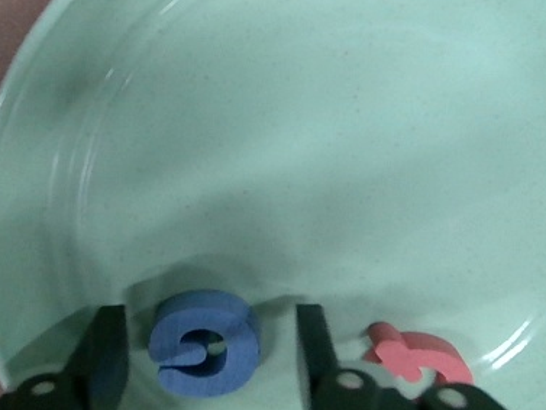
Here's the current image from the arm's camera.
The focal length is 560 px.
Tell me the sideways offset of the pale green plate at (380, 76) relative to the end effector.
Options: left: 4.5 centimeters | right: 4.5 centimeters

right: 4.5 centimeters

